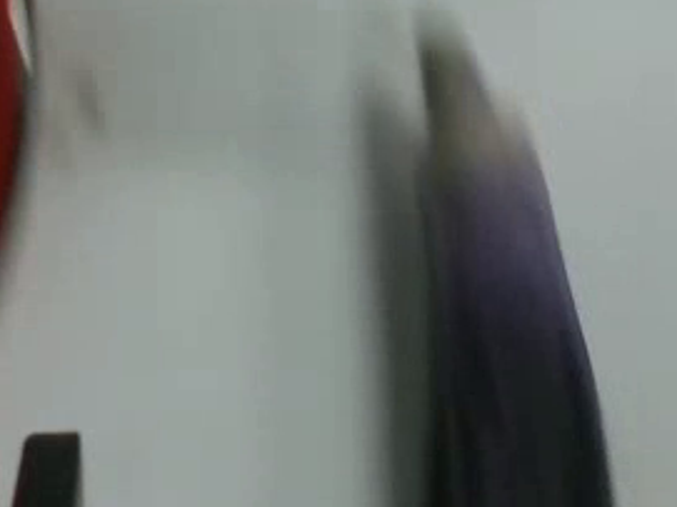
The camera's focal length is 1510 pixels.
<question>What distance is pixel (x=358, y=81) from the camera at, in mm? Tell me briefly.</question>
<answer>I'd say 352 millimeters.</answer>
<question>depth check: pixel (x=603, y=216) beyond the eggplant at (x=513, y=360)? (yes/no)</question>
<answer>yes</answer>
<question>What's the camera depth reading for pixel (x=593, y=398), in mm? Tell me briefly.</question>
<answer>Roughly 312 millimeters from the viewpoint.</answer>
